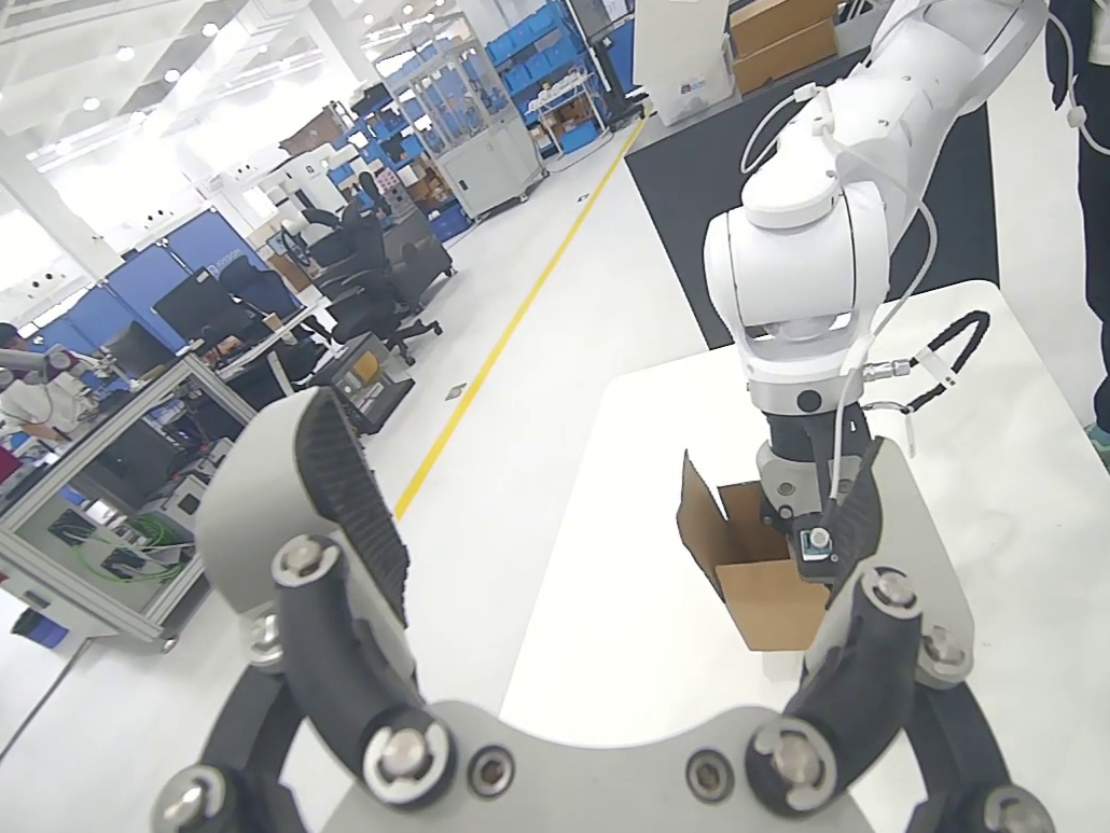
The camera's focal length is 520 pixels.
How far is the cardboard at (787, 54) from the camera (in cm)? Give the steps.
Real size ≈ 21.2 cm
Edges: (735, 78), (836, 33)
Size in pixels = √((836 - 735)² + (78 - 33)²) = 111 px
Depth = focal length × real size / size in pixels = 520 × 21.2 / 111 = 99.3 cm
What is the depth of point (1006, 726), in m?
0.35
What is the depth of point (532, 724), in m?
0.53
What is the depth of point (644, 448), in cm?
76.1
